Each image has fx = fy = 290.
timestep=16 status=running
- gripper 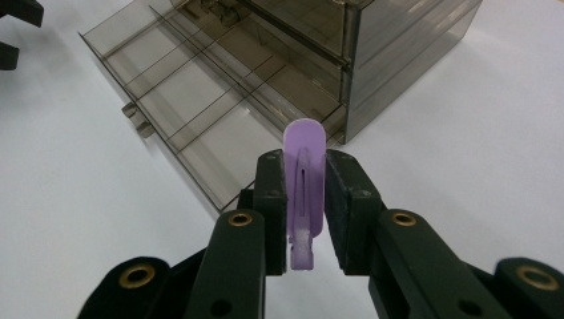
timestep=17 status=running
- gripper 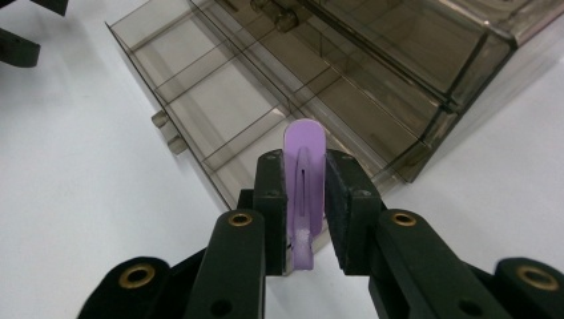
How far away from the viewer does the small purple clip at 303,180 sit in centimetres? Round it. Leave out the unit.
10
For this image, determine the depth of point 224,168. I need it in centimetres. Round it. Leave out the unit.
19
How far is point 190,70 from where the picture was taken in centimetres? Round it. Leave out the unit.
23
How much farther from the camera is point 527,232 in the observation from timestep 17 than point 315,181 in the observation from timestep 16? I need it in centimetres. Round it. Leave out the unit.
5
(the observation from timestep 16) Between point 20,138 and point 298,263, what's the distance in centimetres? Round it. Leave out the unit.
28
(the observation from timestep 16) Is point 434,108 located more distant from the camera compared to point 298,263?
Yes
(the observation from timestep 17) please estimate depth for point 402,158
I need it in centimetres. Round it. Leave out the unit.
14
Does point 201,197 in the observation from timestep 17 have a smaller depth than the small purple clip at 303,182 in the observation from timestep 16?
No
